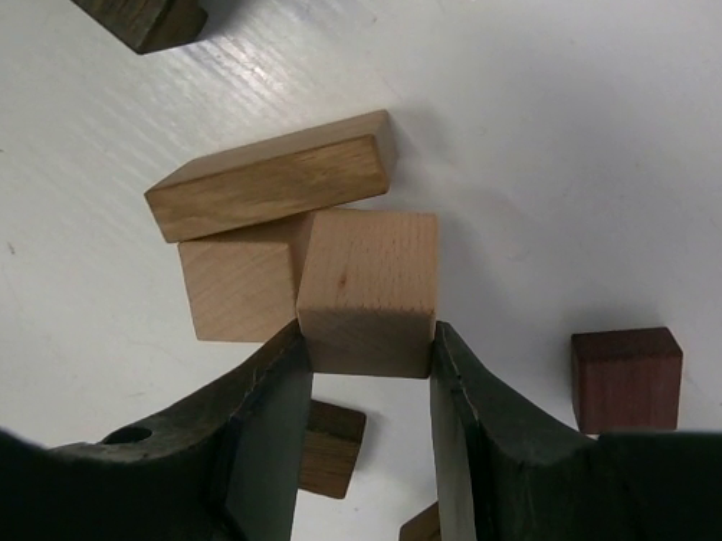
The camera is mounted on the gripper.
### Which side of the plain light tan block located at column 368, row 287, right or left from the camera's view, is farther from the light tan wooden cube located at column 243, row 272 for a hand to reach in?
right

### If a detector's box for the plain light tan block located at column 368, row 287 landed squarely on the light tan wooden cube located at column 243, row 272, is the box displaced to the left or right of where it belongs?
left

